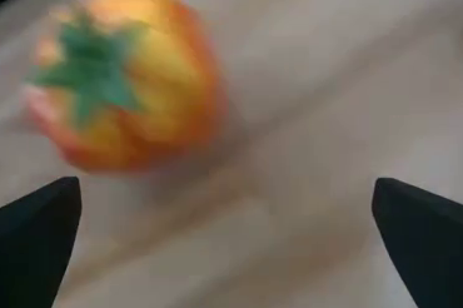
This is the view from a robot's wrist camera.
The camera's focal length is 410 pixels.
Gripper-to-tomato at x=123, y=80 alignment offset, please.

Adjust 1.3 in left and 0.9 in up.

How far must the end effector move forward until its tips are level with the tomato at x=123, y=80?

Still 1.6 in.

